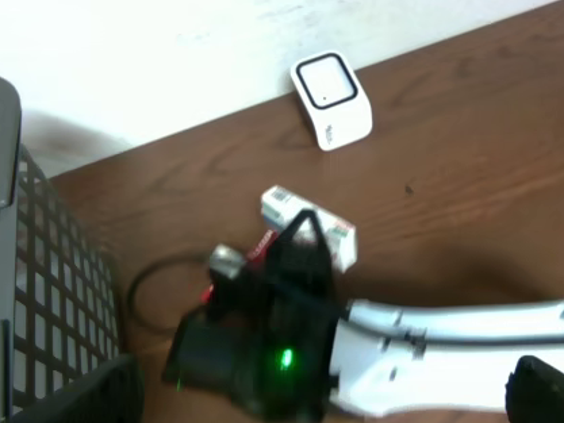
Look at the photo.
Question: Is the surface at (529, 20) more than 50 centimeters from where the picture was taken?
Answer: Yes.

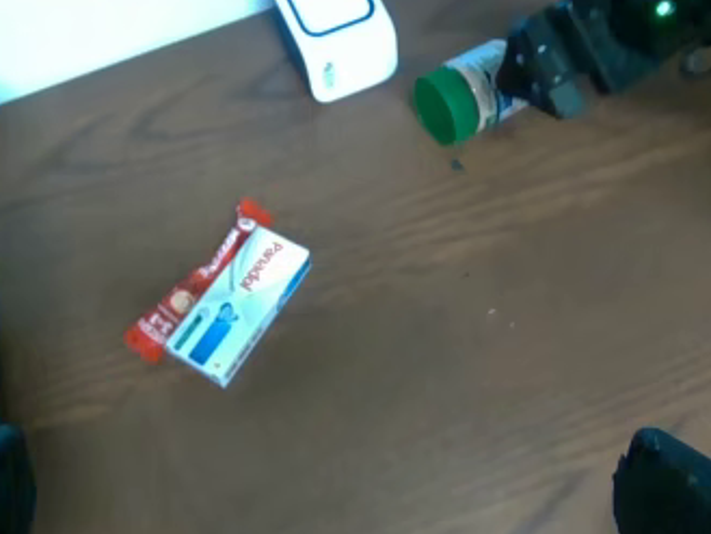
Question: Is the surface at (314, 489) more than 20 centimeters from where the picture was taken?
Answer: Yes.

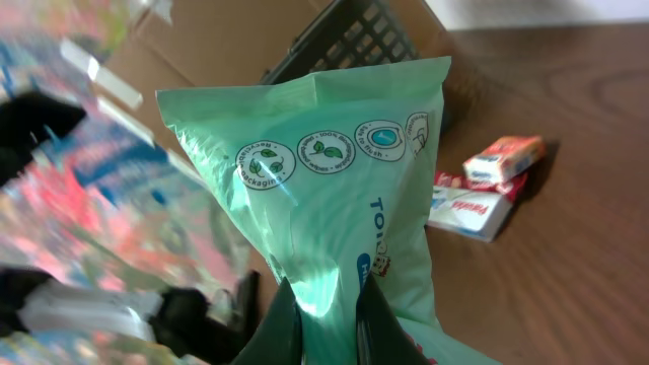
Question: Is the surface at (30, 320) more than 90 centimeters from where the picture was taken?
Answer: No.

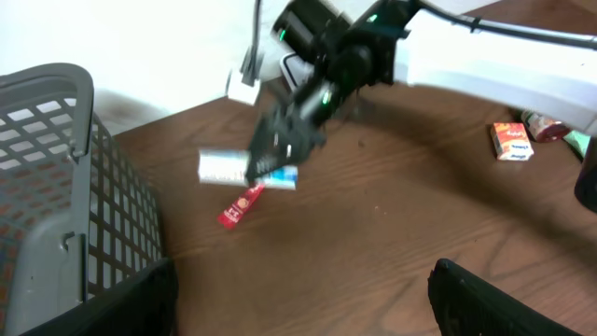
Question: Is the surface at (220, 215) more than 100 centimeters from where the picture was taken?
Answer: No.

